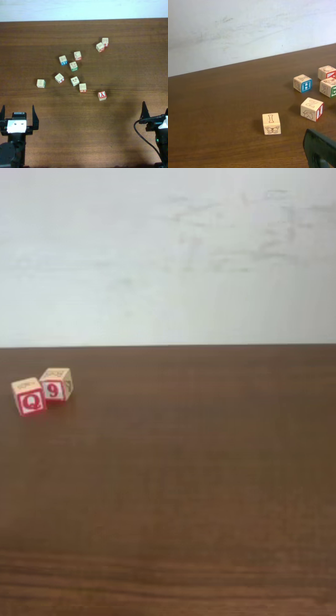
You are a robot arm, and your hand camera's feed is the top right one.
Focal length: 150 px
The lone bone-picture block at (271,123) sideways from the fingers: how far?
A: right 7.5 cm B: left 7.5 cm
A
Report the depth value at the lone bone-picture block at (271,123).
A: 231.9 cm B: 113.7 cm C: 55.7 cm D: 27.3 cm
D
